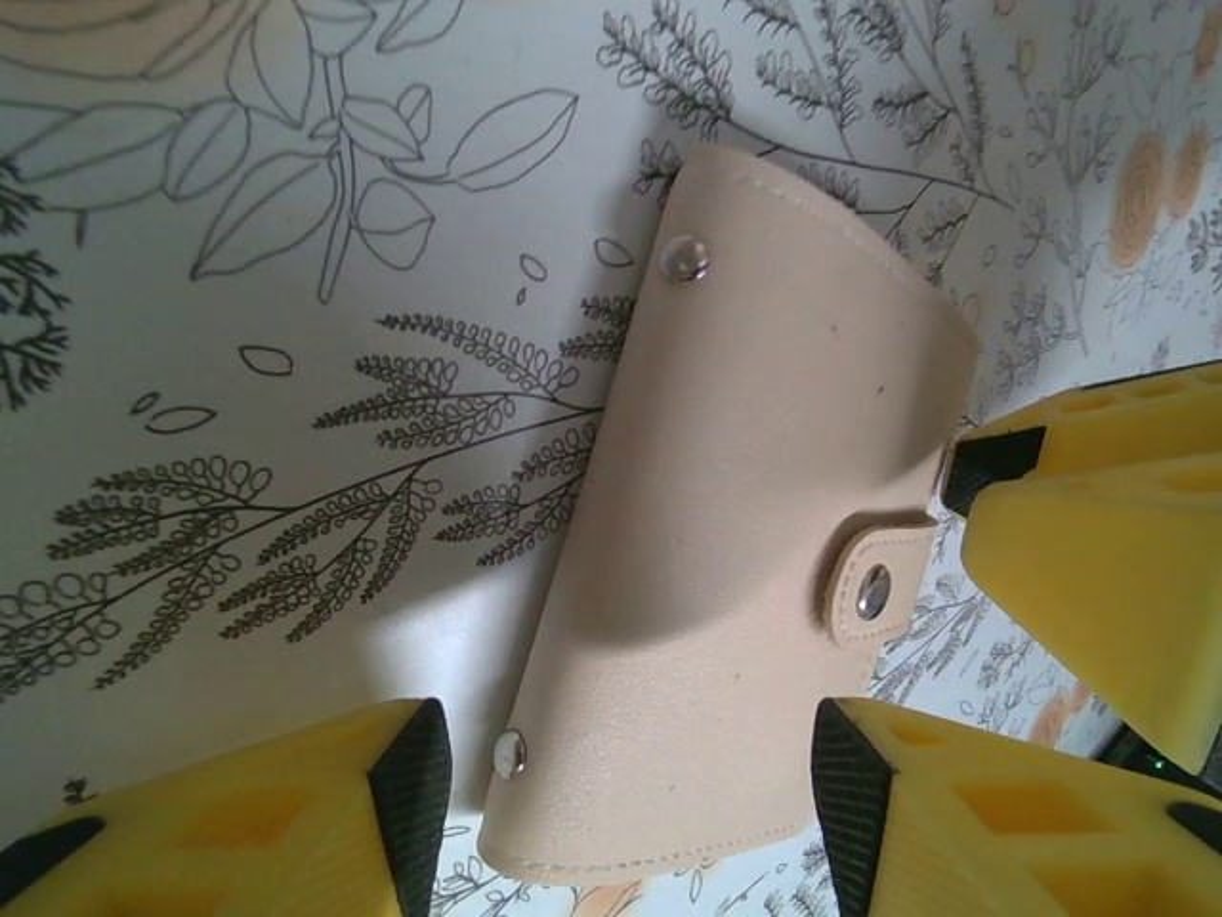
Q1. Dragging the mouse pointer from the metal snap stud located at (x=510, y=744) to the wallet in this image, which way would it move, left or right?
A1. right

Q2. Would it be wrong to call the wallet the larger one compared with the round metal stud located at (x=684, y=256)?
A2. no

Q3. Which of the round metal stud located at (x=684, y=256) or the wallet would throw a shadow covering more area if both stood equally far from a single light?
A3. the wallet

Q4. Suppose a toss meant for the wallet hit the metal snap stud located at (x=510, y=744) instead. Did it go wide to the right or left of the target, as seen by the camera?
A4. left

